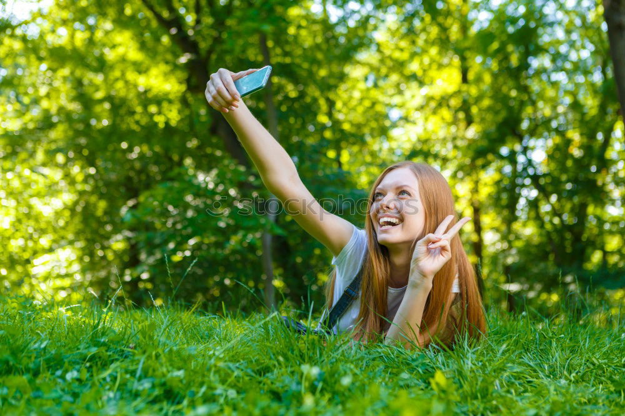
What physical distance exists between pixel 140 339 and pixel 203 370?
0.41 m

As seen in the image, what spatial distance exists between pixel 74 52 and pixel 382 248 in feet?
29.0

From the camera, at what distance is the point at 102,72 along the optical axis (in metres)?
9.66

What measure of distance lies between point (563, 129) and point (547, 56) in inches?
64.0

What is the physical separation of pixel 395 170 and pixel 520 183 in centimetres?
892

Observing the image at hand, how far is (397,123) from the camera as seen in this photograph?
11.2 m

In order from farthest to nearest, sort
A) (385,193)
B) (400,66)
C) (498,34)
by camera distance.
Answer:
(400,66) > (498,34) > (385,193)

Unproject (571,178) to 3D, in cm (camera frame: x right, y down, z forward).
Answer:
(541, -62, 1045)

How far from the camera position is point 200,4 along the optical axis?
864cm

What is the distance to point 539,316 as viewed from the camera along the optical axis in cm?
328

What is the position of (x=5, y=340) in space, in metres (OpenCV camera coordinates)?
(-1.24, 0.54, 2.03)

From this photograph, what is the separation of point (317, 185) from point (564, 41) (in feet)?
21.6

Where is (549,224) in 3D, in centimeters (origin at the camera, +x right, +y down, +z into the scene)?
(531, 37, 1119)

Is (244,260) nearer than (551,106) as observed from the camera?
Yes

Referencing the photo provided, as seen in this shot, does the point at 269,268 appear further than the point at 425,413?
Yes

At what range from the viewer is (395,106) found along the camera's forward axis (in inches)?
465

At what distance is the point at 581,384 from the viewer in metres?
2.17

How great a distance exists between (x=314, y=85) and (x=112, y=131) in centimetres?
389

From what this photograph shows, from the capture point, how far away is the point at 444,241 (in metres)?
2.42

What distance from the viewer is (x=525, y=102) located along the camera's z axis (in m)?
10.8

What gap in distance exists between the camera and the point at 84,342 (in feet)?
6.70

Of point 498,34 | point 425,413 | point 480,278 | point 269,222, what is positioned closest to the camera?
point 425,413

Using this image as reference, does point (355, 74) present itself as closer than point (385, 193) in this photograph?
No
